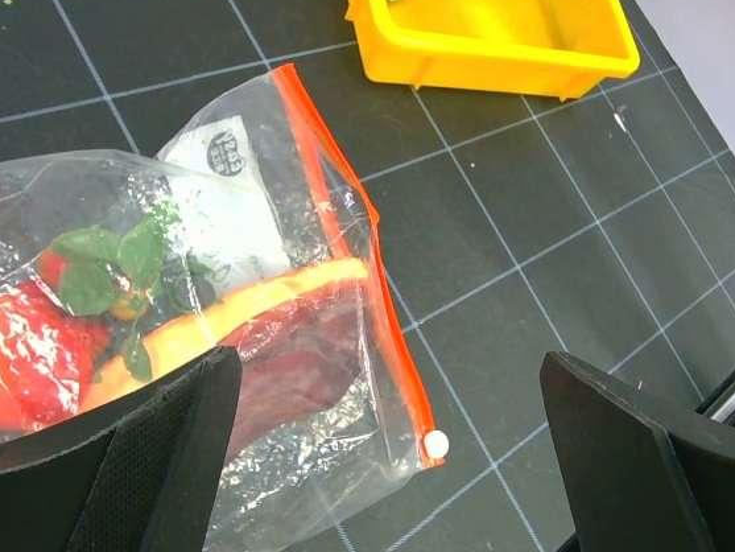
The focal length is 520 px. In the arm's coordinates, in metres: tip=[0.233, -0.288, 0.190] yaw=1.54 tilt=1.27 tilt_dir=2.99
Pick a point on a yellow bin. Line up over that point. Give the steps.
Yellow bin: at (458, 17)
Going straight down, the gripper lands at: (291, 427)
Gap right in the picture ≈ 0.120 m
Gap up in the picture ≈ 0.359 m
Picture right, in the arm's axes = (cos(yaw), sin(yaw)) = (cos(1.54), sin(1.54)) = (0.031, 1.000)
Picture up, in the arm's axes = (-sin(yaw), cos(yaw)) = (-1.000, 0.031)
Move = gap right × picture right + gap up × picture up = 0.120 × (0.031, 1.000) + 0.359 × (-1.000, 0.031) = (-0.355, 0.131) m
Target = tip + move = (0.233, -0.288) + (-0.355, 0.131) = (-0.122, -0.157) m
Distance to move = √((-0.355)² + 0.131²) = 0.378 m
Already lined up (within 0.02 m)? 0.378 ≥ 0.02, so no
